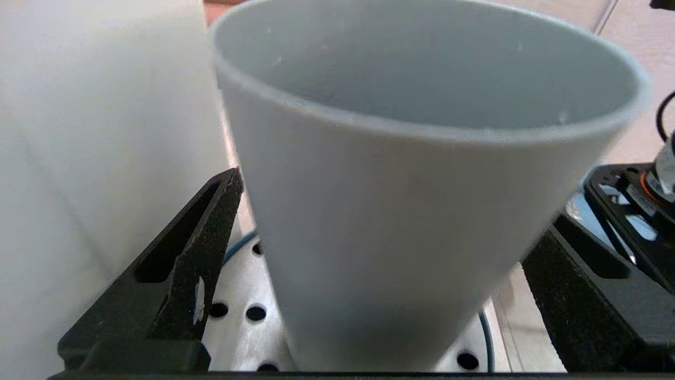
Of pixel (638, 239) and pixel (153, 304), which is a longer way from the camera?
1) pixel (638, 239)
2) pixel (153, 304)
1) pixel (638, 239)
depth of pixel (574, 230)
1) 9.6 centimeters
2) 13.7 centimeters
1) 9.6 centimeters
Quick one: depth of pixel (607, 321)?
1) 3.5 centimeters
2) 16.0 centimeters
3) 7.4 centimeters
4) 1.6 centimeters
3) 7.4 centimeters
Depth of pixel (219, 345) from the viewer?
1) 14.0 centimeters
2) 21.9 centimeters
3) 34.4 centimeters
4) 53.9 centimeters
1) 14.0 centimeters
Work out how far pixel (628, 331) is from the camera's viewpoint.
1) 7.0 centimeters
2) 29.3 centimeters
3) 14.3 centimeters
1) 7.0 centimeters
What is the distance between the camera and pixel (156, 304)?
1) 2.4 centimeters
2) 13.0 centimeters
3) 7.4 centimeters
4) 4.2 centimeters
3) 7.4 centimeters
